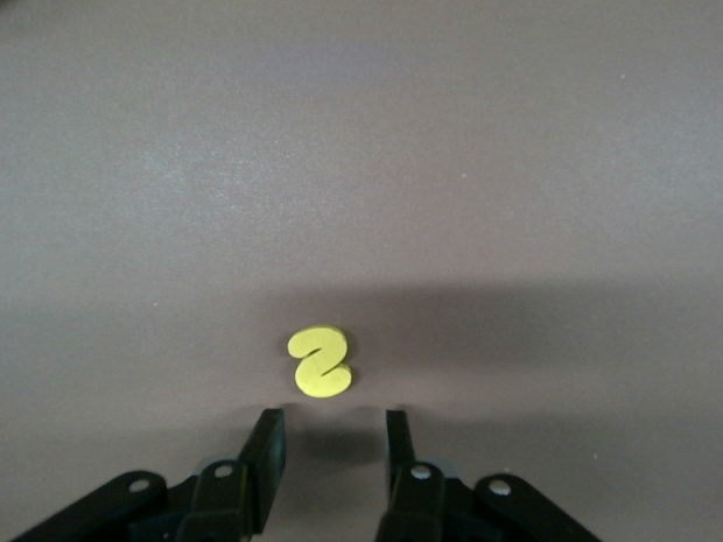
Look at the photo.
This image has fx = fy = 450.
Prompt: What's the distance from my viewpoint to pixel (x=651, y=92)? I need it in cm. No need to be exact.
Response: 16 cm

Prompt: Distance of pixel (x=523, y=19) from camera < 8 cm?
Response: no

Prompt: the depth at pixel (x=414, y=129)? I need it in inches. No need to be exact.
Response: 6 in

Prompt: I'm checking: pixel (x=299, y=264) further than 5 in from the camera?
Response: yes

